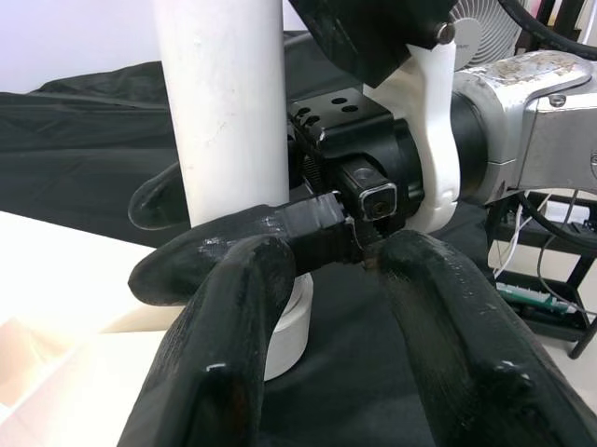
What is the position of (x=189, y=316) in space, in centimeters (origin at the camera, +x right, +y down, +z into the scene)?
(-2.0, 1.7, 6.7)

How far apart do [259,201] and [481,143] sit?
91mm

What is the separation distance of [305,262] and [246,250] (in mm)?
39

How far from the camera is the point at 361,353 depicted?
0.598 feet

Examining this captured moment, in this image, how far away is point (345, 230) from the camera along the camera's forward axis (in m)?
0.125

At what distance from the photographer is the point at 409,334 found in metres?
0.081

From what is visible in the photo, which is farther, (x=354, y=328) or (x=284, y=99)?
(x=354, y=328)

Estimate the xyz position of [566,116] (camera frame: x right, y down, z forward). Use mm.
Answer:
(101, -40, 146)

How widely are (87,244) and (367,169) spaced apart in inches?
6.15

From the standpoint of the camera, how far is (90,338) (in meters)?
0.152

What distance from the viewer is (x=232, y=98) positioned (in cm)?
11.8

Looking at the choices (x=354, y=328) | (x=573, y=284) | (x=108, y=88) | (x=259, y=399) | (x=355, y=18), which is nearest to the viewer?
(x=259, y=399)

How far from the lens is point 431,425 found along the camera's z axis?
0.238ft

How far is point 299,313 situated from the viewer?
16.8 cm

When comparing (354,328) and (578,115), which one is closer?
(578,115)

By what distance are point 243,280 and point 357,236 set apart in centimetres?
6.2

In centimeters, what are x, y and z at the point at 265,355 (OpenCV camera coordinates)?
(-0.7, 2.7, 7.7)

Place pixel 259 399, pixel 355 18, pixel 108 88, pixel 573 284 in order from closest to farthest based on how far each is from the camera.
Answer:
pixel 259 399, pixel 355 18, pixel 108 88, pixel 573 284

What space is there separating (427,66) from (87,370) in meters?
0.161

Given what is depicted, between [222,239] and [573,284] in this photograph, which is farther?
[573,284]

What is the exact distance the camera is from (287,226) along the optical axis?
0.122 m

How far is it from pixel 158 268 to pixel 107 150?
0.969ft

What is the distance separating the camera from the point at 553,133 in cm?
15.0
